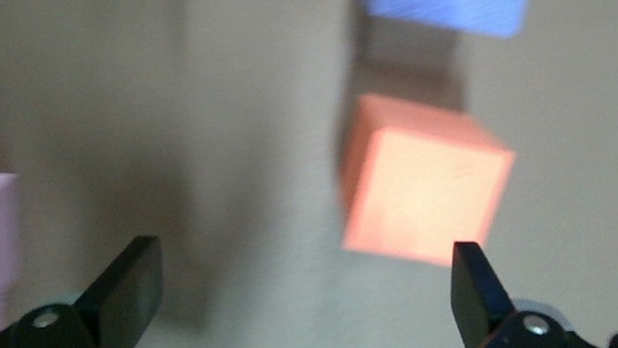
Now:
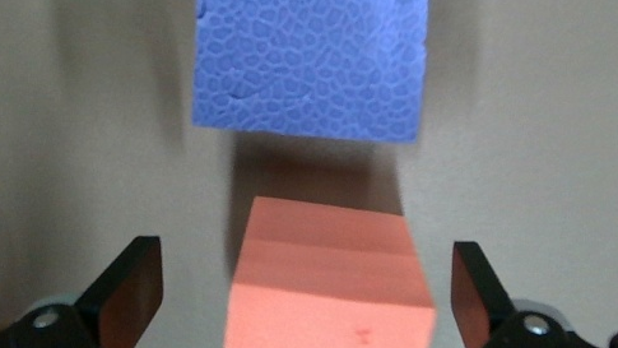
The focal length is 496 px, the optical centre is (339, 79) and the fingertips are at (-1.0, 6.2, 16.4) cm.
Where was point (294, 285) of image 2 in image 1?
[421, 132]
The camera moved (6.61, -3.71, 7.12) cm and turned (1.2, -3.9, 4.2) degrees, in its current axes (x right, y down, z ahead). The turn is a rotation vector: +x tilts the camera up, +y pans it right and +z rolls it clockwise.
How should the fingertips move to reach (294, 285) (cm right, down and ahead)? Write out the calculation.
Match in image 1: (421, 132)
Lens distortion: small
Corrected for the turn = (421, 132) rotated by (-1.2, 3.9, -4.2) degrees = (460, 136)
Shift in x = 460 − 294 = 166 px
Pixels from centre = 460 − 339 = 121 px
Depth = (focal length × move right − pixels from centre × move ahead) ÷ shift = (496 × 6.61 − 121 × 7.12) ÷ 166 = (3278.56 − 861.52) ÷ 166 = 2417.04 ÷ 166 = 14.6 cm
Right of the camera = (x − centre x) × depth ÷ focal length = (294 − 339) × 14.6 ÷ 496 = -1.3 cm
Down from the camera = (y − centre y) × depth ÷ focal length = (285 − 79) × 14.6 ÷ 496 = 6.1 cm
Offset = (right, down, depth) − fingertips = (-1.3, 6.1, 14.6) − (-1.0, 6.2, 16.4) = (-0.3, -0.1, -1.8) cm
Would closing now pinch that exact spot? yes
